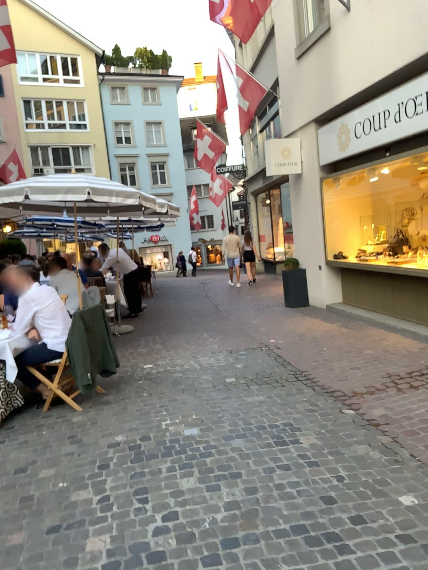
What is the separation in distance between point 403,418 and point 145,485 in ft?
6.49

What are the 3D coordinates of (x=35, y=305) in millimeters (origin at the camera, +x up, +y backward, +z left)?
(-239, -4324, 1609)

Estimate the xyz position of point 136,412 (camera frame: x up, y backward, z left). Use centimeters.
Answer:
(-112, -402, 65)

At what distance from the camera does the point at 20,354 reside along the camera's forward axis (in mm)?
4199

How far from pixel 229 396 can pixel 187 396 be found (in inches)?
15.2

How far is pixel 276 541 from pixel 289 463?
0.76 metres

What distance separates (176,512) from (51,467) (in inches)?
43.3

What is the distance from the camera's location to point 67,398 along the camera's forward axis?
13.5 ft

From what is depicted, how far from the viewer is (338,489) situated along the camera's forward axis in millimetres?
2625

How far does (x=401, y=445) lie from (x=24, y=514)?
2.36 meters

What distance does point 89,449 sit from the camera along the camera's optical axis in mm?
3361

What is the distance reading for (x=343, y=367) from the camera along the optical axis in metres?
4.79

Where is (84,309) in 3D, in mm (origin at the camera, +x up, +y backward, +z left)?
(-283, -4375, 1178)

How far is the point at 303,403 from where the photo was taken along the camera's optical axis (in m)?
4.00

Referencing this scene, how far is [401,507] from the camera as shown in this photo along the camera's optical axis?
8.02 ft

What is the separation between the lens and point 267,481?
9.04 feet

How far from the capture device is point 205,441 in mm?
3324
